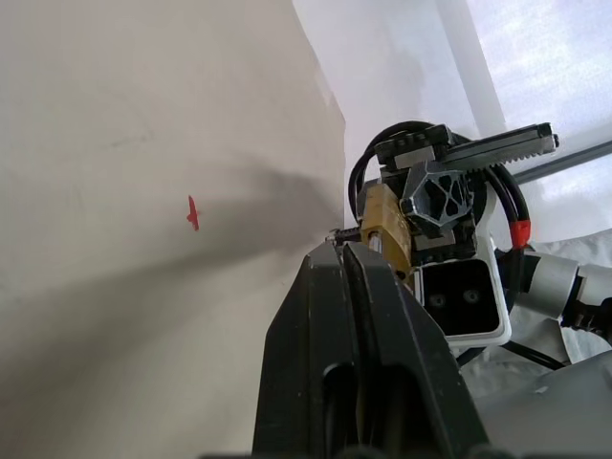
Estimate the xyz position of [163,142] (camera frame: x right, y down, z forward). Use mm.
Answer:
(-63, -39, 165)

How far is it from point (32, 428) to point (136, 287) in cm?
5.0

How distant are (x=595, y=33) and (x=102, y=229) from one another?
0.958 m

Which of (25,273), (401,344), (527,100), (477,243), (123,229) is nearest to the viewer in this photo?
(401,344)

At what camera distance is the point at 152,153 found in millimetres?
156

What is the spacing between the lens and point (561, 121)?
810 mm

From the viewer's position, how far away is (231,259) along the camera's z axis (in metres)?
0.189

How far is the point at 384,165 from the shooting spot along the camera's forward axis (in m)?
0.189

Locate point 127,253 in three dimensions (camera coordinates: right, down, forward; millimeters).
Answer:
(-60, 8, 127)

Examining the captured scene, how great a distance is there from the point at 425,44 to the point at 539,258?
561mm

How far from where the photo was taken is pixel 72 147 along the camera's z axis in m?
0.119

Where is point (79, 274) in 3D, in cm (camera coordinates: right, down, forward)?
(-6.6, 1.3, 10.8)

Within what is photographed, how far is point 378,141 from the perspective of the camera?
0.675 feet

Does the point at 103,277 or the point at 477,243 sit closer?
the point at 103,277

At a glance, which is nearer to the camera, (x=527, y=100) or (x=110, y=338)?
(x=110, y=338)

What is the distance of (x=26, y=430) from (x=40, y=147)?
0.075m

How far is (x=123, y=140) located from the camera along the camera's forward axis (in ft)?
0.468

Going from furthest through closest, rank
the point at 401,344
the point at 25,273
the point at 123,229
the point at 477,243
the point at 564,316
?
the point at 564,316 → the point at 477,243 → the point at 123,229 → the point at 25,273 → the point at 401,344

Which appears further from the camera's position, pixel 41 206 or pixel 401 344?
pixel 41 206

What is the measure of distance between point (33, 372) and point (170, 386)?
46 millimetres

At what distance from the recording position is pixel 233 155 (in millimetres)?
227

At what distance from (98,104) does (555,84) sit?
90.9 cm

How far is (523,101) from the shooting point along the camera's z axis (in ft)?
2.609
